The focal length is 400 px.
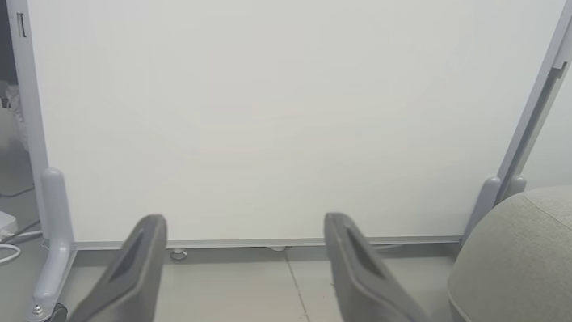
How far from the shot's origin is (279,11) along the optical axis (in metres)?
0.631

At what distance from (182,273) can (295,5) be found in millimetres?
551

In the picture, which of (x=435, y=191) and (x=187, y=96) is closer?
(x=187, y=96)

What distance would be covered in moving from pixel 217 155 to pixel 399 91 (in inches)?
14.08

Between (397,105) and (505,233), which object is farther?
(397,105)

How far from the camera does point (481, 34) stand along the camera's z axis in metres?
0.750

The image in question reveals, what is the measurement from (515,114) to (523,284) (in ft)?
1.403

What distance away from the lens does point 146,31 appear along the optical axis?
0.590 m

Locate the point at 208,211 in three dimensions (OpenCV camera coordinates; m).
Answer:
(-0.152, 0.100, 0.770)

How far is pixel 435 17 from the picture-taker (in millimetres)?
711

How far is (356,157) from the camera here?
80.3 centimetres

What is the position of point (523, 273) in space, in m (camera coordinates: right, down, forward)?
(0.323, 0.155, 0.561)

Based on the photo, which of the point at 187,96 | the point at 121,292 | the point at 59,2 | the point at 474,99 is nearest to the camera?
the point at 121,292

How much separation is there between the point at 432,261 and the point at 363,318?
0.970m

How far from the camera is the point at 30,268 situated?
2.424ft

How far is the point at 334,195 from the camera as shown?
832 mm

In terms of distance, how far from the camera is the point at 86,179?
2.203 feet

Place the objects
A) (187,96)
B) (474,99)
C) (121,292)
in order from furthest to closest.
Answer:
(474,99) > (187,96) > (121,292)

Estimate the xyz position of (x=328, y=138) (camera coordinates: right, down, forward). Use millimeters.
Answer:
(79, -42, 766)

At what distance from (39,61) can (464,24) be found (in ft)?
2.339

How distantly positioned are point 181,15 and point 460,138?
605mm

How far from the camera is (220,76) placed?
654mm
